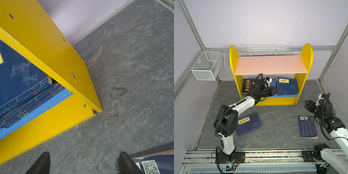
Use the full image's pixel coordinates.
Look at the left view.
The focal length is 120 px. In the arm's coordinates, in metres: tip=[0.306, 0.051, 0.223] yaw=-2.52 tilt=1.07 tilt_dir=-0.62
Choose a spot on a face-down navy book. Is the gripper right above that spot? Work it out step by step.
Face-down navy book: at (168, 173)
Spot straight below the gripper: (131, 160)
Error right in the image ≈ 0.060 m
Error up in the image ≈ -0.019 m
Image right, in the arm's axes = (cos(yaw), sin(yaw)) = (cos(-2.52), sin(-2.52)) = (-0.813, -0.582)
Image up, in the arm's axes = (-sin(yaw), cos(yaw)) = (0.582, -0.813)
Move = error right * image right + error up * image up = 0.060 * (-0.813, -0.582) + (-0.019) * (0.582, -0.813) = (-0.060, -0.019) m
Target = tip + move = (0.306, 0.051) + (-0.060, -0.019) = (0.246, 0.032) m
Length of the move = sqrt((-0.060)^2 + (-0.019)^2) = 0.063 m
Lined up (within 0.02 m)? 0.063 >= 0.02, so no
